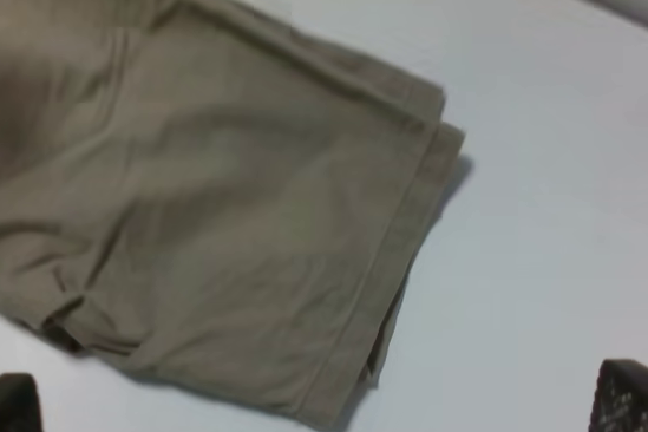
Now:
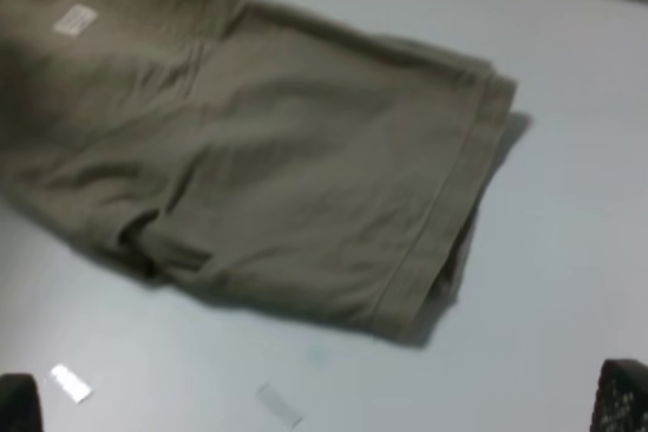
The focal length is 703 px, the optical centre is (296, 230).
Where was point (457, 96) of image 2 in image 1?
[402, 141]
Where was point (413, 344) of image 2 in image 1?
[334, 431]
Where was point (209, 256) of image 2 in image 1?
[138, 343]
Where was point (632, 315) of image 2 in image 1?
[534, 405]
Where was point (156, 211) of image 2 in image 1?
[80, 296]
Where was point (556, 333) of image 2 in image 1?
[465, 422]
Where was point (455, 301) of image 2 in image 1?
[376, 385]
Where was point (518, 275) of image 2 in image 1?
[439, 356]
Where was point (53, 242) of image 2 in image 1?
out of view
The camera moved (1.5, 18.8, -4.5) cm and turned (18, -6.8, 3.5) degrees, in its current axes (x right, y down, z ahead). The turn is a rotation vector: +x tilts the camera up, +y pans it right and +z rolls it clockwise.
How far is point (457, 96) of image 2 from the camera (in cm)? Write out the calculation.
In image 1: (402, 141)
Lens distortion: small
Without the rotation = (402, 141) rotated by (-18, 6.8, -3.5) degrees = (492, 355)
Parallax in y = 355 - 96 = 259 px
Pixels from centre = 355 - 230 = 125 px
Depth = (focal length * move down - pixels from centre * move ahead) / parallax = (703 * 18.8 - 125 * (-4.5)) / 259 = (13216.4 - (-562.5)) / 259 = 13778.9 / 259 = 53.2 cm
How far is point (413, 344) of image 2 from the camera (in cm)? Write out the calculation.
In image 1: (334, 431)
Lens distortion: small
Without the rotation = (334, 431) rotated by (-18, 6.8, -3.5) degrees = (454, 703)
Parallax in y = 703 - 344 = 359 px
Pixels from centre = 703 - 230 = 473 px
Depth = (focal length * move down - pixels from centre * move ahead) / parallax = (703 * 18.8 - 473 * (-4.5)) / 359 = (13216.4 - (-2128.5)) / 359 = 15344.9 / 359 = 42.7 cm
